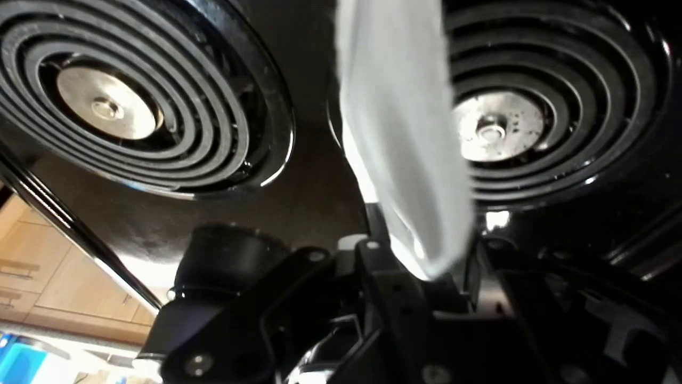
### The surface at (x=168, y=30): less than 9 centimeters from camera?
No

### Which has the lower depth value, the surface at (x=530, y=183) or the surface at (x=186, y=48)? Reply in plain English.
The surface at (x=186, y=48) is the nearer one.

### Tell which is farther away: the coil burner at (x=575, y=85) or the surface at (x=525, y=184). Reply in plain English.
The surface at (x=525, y=184) is the more distant one.

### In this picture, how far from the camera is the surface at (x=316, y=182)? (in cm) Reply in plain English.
Around 30.1 centimeters.

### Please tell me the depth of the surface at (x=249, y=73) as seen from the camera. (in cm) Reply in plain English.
Looks like 22.0 centimeters.

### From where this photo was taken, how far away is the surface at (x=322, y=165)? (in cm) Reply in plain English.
It's 28.4 centimeters away.

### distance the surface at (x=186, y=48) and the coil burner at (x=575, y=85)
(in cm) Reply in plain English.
19.9 centimeters or so.

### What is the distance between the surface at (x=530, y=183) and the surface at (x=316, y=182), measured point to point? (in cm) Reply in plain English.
The distance is about 14.9 centimeters.

